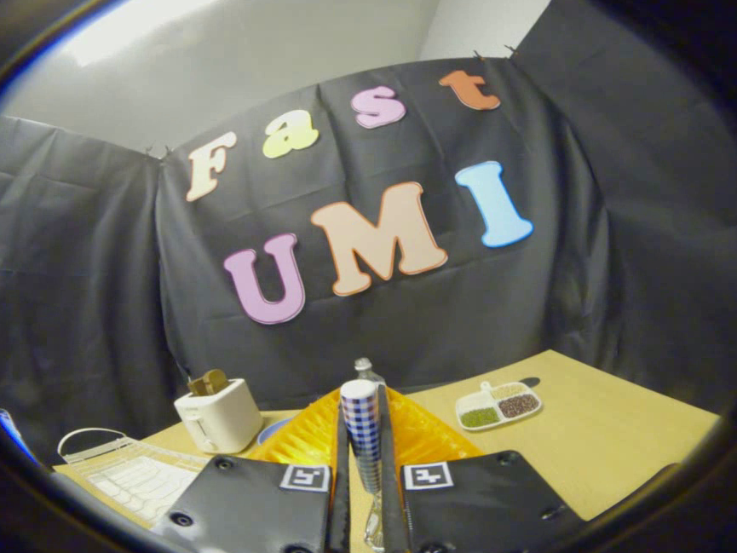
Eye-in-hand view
Operator: The surface at x=152, y=417 or the surface at x=577, y=419, which one's closer?
Robot: The surface at x=577, y=419
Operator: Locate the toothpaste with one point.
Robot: Not found
